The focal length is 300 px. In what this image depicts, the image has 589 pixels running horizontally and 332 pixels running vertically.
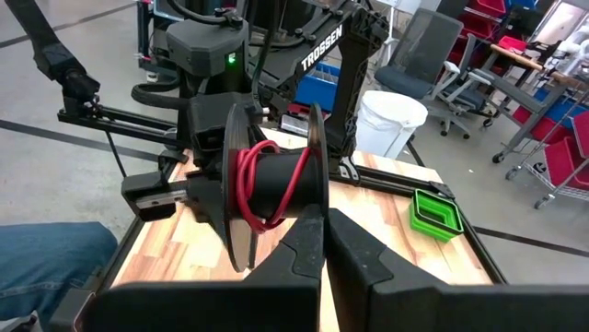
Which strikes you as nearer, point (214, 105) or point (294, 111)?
point (214, 105)

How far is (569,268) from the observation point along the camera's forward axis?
81.35 inches

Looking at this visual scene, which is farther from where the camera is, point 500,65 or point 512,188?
point 500,65

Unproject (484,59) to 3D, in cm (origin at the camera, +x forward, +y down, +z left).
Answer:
(365.2, -133.4, -233.3)

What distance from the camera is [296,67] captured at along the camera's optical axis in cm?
39.0

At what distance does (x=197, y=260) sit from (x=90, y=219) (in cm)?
119.9

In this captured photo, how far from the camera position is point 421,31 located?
2833 mm

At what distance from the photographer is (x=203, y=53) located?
10.01 inches

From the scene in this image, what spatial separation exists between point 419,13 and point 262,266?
335.9cm

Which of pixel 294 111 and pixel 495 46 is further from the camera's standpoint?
pixel 495 46

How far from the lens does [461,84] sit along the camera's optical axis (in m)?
3.32

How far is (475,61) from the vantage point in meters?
3.66

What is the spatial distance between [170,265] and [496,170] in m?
3.43

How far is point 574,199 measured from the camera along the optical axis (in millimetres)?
2971

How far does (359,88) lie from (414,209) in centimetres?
32.2

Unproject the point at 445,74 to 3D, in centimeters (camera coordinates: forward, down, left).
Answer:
(288.2, -90.6, -145.9)

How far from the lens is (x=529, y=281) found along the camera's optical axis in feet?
6.12
